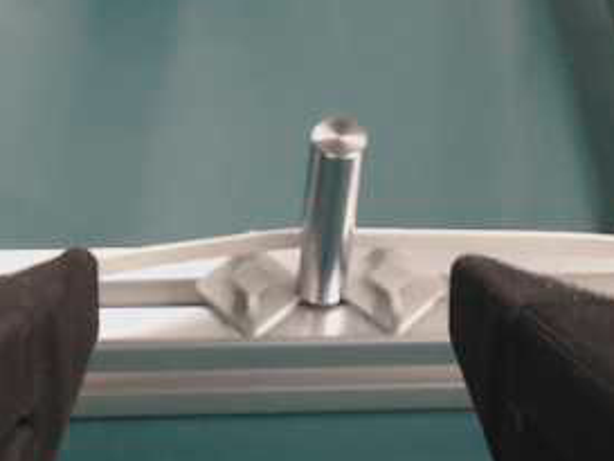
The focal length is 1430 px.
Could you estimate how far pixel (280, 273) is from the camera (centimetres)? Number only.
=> 34.5
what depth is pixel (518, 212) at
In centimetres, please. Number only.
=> 40.9
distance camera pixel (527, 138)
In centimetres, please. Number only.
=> 42.9
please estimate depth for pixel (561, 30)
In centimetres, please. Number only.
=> 46.4
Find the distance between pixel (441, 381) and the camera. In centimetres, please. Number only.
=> 35.3
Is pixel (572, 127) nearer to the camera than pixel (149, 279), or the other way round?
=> pixel (149, 279)
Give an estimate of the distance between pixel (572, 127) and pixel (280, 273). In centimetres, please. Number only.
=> 13.1
